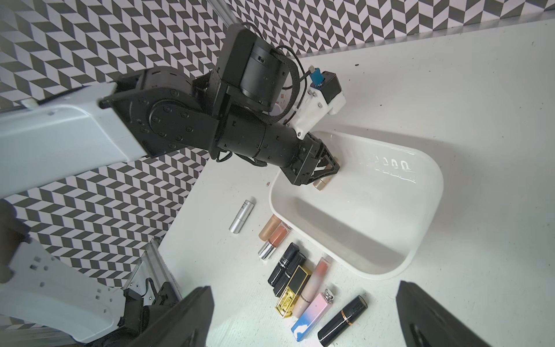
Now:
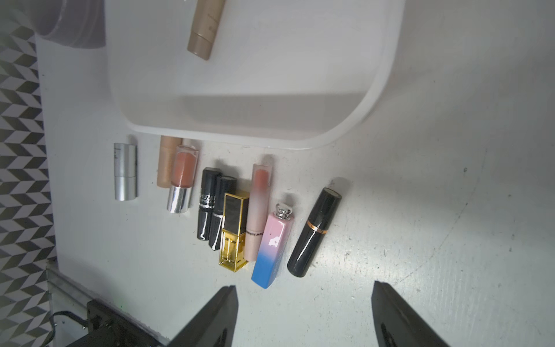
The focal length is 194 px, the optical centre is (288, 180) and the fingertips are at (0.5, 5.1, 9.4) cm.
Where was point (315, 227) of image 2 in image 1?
[345, 317]
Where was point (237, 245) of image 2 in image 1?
[292, 301]
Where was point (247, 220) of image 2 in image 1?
[304, 289]
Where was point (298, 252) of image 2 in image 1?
[328, 329]
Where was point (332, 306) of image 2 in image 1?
out of view
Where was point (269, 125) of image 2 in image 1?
[338, 239]
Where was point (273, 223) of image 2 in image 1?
[320, 300]
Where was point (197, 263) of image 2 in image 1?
[254, 297]
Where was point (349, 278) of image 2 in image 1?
out of view
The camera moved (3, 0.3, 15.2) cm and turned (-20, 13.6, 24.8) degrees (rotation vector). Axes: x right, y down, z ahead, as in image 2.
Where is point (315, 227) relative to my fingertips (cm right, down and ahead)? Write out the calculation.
In image 1: (345, 317)
Lens distortion: small, but non-square pixels can throw off triangulation
Depth by eye ~ 16.4 cm
Right of the camera ~ 2.2 cm
Down from the camera ~ 3.7 cm
Offset = (right, down, depth) - fingertips = (2.2, 3.7, 16.4) - (0.5, 5.1, 9.4) = (1.7, -1.4, 7.0) cm
If I closed now, would that point be between the fingertips? no
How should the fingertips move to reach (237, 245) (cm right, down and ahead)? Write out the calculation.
In image 1: (292, 301)
Lens distortion: small, but non-square pixels can throw off triangulation
Depth by eye ~ 19.5 cm
Right of the camera ~ -5.2 cm
Down from the camera ~ 6.1 cm
Offset = (right, down, depth) - fingertips = (-5.2, 6.1, 19.5) - (0.5, 5.1, 9.4) = (-5.7, 1.0, 10.1) cm
If I closed now, would that point be between the fingertips? no
